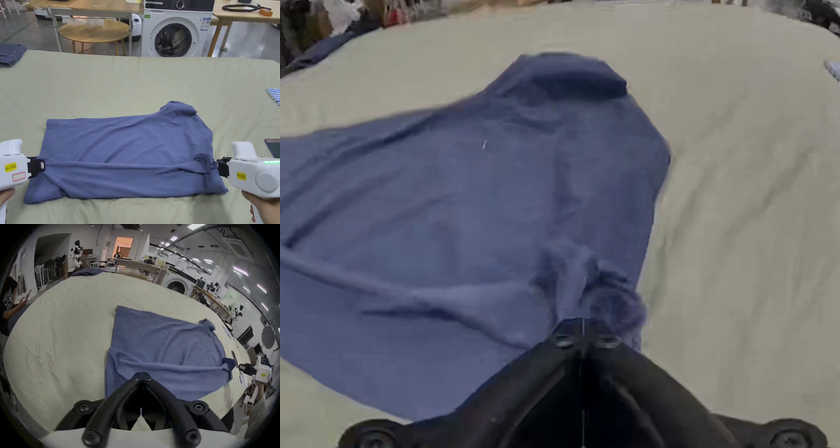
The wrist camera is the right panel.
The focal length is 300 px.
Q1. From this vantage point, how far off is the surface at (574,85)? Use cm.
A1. Estimated at 33 cm.

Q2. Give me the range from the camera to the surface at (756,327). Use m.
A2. Looks like 0.18 m.

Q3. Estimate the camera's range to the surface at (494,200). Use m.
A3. It's roughly 0.28 m from the lens.

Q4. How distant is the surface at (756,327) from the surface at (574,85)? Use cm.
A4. Roughly 31 cm.

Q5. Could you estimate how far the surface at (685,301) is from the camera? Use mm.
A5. About 206 mm from the camera.

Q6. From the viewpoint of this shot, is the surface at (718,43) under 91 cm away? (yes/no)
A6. Yes.

